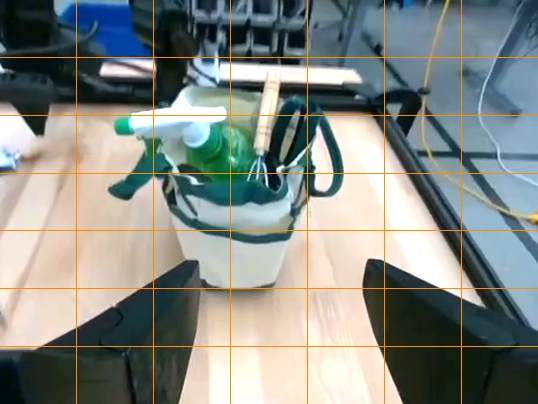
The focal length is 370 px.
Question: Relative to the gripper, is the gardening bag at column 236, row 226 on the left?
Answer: yes

